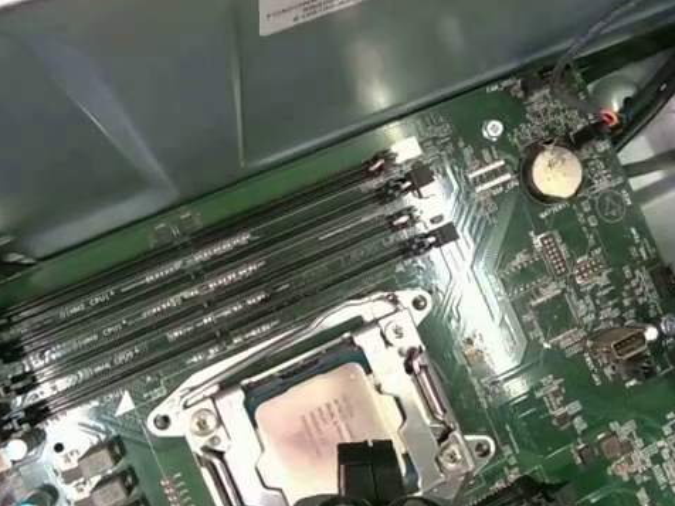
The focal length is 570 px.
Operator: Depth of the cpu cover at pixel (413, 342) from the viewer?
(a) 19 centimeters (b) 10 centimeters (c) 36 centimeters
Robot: (a)
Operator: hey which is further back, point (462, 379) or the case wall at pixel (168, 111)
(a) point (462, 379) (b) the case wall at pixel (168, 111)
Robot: (a)
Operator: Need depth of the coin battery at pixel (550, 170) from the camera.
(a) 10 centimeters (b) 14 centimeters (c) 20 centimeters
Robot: (c)
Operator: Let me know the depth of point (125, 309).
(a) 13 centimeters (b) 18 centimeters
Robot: (b)
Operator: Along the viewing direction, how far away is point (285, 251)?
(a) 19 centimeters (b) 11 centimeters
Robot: (a)
